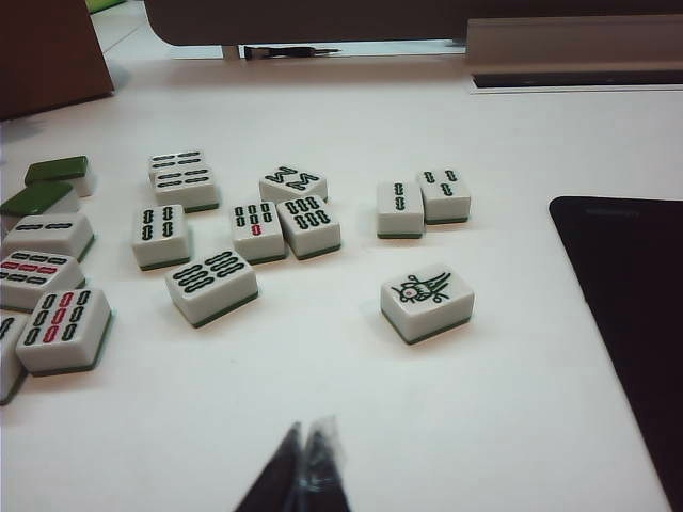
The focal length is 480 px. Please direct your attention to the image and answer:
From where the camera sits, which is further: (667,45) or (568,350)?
(667,45)

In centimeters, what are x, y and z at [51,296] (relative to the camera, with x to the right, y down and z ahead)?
(-16.7, 2.2, 27.3)

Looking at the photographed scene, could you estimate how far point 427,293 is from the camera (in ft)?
0.873

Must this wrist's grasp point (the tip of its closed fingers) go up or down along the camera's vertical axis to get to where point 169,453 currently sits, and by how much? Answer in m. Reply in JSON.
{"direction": "down", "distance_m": 0.051}

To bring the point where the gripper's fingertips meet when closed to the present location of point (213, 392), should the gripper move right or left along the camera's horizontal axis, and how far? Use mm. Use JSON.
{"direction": "left", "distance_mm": 60}

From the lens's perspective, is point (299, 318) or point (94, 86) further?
point (94, 86)

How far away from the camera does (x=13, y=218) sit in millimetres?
345

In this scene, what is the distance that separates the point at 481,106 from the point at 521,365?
364 mm

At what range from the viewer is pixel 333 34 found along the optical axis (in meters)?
0.665

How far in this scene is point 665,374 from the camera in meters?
0.244

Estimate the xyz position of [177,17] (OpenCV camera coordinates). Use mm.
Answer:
(-233, -323, 655)

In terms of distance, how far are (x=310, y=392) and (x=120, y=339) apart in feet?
0.383

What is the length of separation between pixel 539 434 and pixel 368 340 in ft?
0.315

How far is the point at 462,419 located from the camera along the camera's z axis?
230 mm

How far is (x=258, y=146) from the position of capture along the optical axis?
470 millimetres

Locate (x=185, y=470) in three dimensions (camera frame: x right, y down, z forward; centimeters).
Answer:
(-7.3, 9.4, 21.4)

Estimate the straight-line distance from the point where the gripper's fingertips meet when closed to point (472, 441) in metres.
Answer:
0.149

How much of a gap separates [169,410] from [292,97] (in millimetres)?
427

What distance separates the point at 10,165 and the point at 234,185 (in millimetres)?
223

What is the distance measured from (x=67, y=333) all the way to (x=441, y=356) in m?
0.194

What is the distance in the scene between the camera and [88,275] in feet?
1.054

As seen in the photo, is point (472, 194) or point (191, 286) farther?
point (472, 194)

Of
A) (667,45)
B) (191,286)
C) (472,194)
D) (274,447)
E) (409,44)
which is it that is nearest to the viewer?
(274,447)

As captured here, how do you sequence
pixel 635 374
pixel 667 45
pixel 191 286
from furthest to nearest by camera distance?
pixel 667 45 → pixel 191 286 → pixel 635 374

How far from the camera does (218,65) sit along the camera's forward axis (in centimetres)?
67.6

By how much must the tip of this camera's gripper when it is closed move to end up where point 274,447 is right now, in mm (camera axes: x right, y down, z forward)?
(-25, 49, 126)

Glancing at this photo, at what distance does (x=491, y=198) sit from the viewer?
15.08 inches
